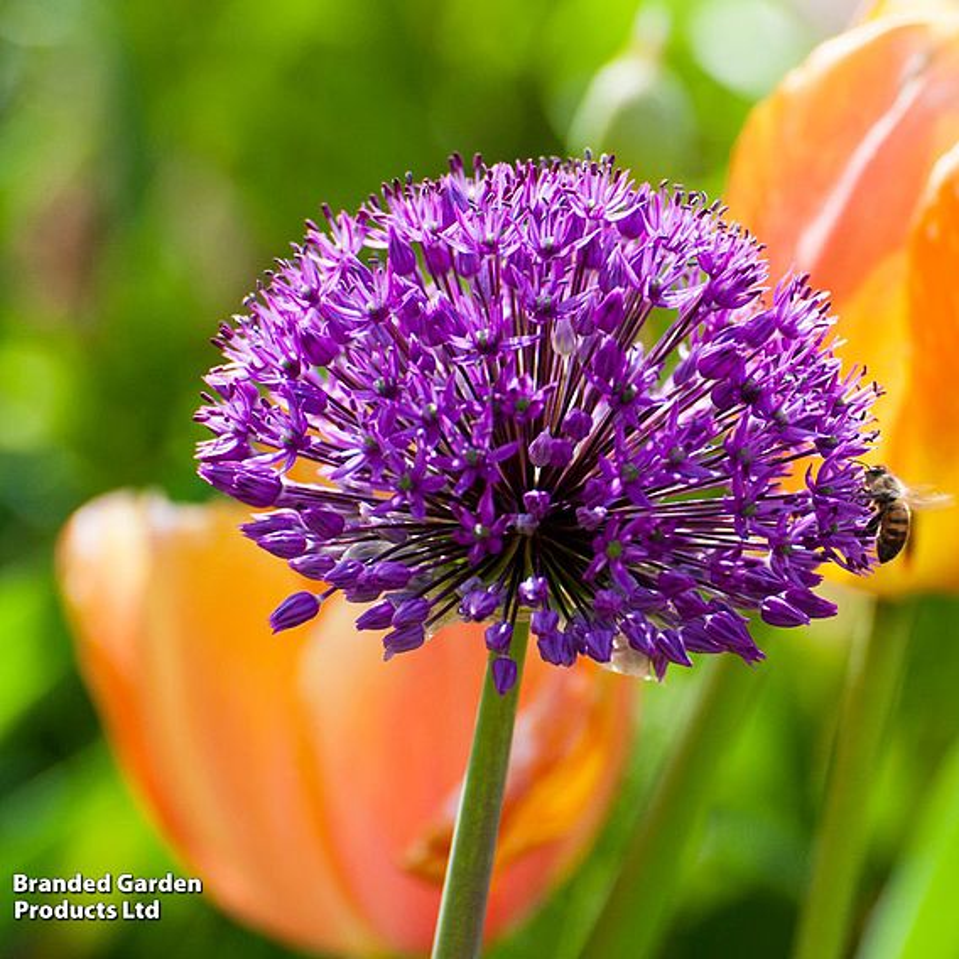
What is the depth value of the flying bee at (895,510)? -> 377 millimeters from the camera.
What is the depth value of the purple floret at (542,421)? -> 338 millimeters from the camera.
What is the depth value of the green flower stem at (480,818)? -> 312 millimeters from the camera.
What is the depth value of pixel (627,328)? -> 345 millimeters from the camera.
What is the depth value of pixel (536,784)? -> 399 millimeters from the camera.
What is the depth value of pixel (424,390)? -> 329 millimeters from the camera.
